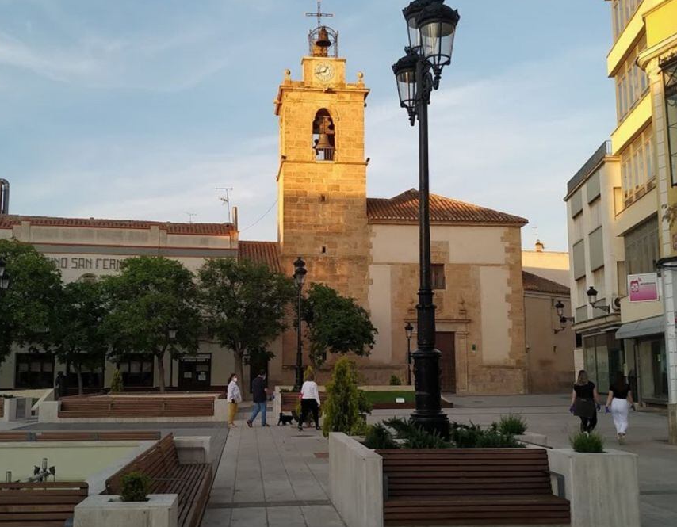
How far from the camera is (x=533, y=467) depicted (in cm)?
724

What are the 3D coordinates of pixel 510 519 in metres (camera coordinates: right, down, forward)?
(1.55, 2.32, 6.77)

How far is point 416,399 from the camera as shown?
845 centimetres

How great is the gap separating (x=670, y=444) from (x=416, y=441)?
10.0m

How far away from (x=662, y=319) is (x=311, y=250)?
2316 cm

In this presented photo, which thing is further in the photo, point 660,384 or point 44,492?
point 660,384

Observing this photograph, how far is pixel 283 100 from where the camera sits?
143 ft

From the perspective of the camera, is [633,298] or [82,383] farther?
[82,383]

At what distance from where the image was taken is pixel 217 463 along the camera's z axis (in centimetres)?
1300

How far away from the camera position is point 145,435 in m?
9.19

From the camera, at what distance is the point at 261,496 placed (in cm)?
957

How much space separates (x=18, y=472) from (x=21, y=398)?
61.0 ft

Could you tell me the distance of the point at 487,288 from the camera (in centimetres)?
4514

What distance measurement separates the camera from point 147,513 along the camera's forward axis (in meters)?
4.90

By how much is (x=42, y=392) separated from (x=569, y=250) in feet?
83.4

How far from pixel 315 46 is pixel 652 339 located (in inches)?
1065

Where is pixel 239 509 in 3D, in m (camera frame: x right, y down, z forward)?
(-1.16, 2.88, 8.65)

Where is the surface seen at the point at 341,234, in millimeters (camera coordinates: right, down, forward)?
(156, -1659, 43373)

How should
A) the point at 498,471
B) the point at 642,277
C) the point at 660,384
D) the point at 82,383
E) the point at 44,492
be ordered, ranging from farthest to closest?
the point at 82,383, the point at 660,384, the point at 642,277, the point at 498,471, the point at 44,492

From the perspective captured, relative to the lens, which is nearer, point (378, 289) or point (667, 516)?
point (667, 516)

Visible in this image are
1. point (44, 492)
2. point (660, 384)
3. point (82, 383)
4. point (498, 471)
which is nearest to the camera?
point (44, 492)

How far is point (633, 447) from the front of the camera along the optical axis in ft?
50.1

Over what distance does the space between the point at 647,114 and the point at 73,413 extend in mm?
19509
